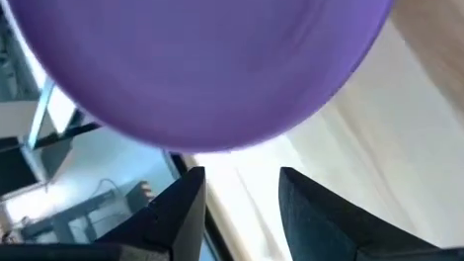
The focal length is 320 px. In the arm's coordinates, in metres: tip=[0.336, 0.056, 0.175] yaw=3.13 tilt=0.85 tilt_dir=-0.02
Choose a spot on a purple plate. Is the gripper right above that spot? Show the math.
Purple plate: at (200, 41)
Going straight down, the gripper lands at: (426, 94)
Offset right in the image ≈ -0.075 m
Offset up in the image ≈ 0.040 m
Image right, in the arm's axes = (cos(yaw), sin(yaw)) = (cos(3.13), sin(3.13)) = (-1.000, 0.012)
Image up, in the arm's axes = (-sin(yaw), cos(yaw)) = (-0.012, -1.000)
Move = offset right × image right + offset up × image up = -0.075 × (-1.000, 0.012) + 0.040 × (-0.012, -1.000) = (0.075, -0.041) m
New position = tip + move = (0.336, 0.056) + (0.075, -0.041) = (0.411, 0.015) m
Length of the move = √(0.075² + (-0.041)²) = 0.085 m
Lined up (within 0.02 m)? 0.085 ≥ 0.02, so no
